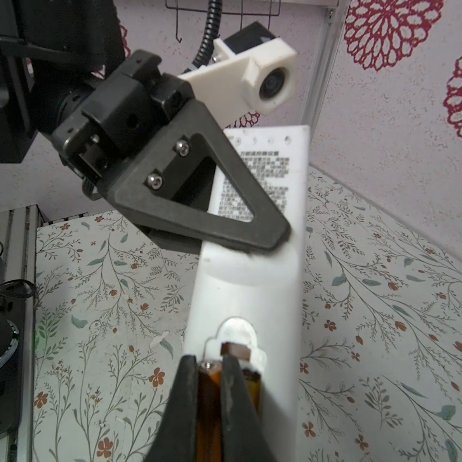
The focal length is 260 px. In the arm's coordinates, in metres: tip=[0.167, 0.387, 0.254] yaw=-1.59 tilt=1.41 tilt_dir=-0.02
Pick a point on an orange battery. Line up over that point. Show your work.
Orange battery: pixel (205, 403)
Going straight down, the gripper lands at: (206, 370)
Offset right in the image: about 0.000 m
Offset up in the image: about -0.010 m
Image right, in the arm's axes = (cos(yaw), sin(yaw)) = (cos(-1.59), sin(-1.59)) = (-0.019, -1.000)
Image up, in the arm's axes = (-sin(yaw), cos(yaw)) = (1.000, -0.019)
Move = offset right * image right + offset up * image up = 0.000 * (-0.019, -1.000) + (-0.010) * (1.000, -0.019) = (-0.010, 0.000) m
Target = tip + move = (0.167, 0.387) + (-0.010, 0.000) = (0.157, 0.387) m
Length of the move = sqrt((-0.010)^2 + 0.000^2) = 0.010 m
Lined up to begin with (within 0.02 m)? 0.010 < 0.02, so yes
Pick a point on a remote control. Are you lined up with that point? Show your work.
Remote control: pixel (247, 303)
Going straight down, the gripper lands at: (206, 370)
Offset right in the image: about 0.018 m
Offset up in the image: about 0.022 m
Image right, in the arm's axes = (cos(yaw), sin(yaw)) = (cos(-1.59), sin(-1.59)) = (-0.019, -1.000)
Image up, in the arm's axes = (-sin(yaw), cos(yaw)) = (1.000, -0.019)
Move = offset right * image right + offset up * image up = 0.018 * (-0.019, -1.000) + 0.022 * (1.000, -0.019) = (0.022, -0.018) m
Target = tip + move = (0.167, 0.387) + (0.022, -0.018) = (0.189, 0.369) m
Length of the move = sqrt(0.022^2 + (-0.018)^2) = 0.028 m
Lined up (within 0.02 m)? 0.028 >= 0.02, so no
